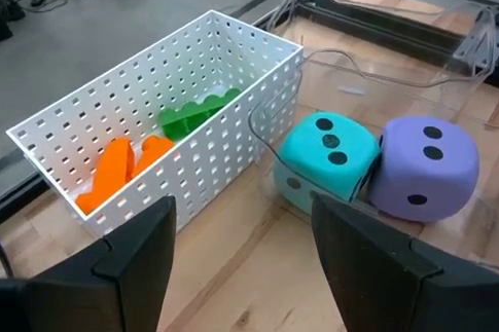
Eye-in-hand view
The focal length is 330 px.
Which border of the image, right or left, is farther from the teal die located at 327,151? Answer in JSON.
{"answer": "left"}
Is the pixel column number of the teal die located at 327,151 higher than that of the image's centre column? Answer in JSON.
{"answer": "yes"}
